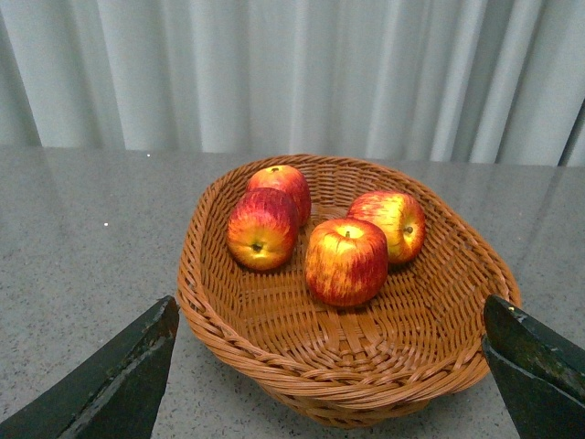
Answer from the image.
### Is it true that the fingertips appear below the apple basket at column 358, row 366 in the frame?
no

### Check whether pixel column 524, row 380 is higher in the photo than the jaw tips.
no

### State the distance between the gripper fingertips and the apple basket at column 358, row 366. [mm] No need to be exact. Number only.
174

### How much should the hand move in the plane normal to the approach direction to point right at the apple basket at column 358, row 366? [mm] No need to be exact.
right 37, down 142

